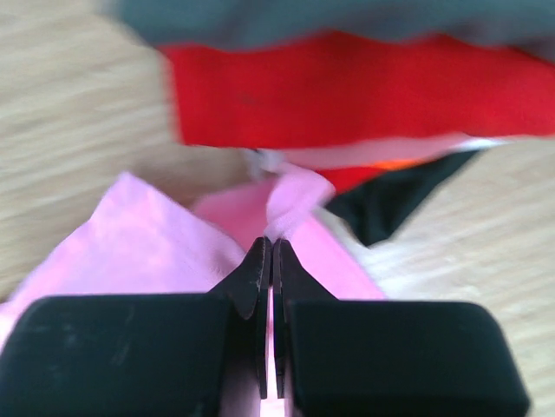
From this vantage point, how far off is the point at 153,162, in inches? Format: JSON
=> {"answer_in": 9.0}
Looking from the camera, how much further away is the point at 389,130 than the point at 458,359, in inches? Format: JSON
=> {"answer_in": 3.8}
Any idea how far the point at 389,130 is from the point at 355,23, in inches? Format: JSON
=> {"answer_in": 1.9}
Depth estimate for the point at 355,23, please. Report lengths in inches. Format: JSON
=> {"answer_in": 3.6}
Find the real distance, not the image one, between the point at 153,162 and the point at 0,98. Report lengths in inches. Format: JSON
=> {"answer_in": 4.3}
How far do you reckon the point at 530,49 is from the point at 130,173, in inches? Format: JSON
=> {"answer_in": 8.6}
